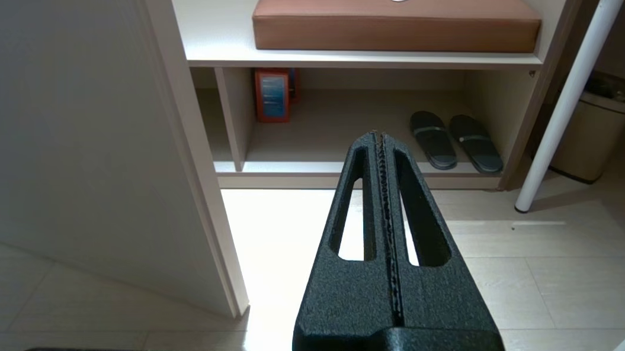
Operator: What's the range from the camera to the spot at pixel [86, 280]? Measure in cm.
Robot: 99.3 centimetres
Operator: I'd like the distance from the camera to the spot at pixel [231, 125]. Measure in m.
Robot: 1.096 metres
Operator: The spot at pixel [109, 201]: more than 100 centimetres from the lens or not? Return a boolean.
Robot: false
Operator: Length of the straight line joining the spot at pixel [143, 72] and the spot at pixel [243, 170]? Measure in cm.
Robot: 71.2 centimetres
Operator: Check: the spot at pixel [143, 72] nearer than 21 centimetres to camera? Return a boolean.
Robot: false
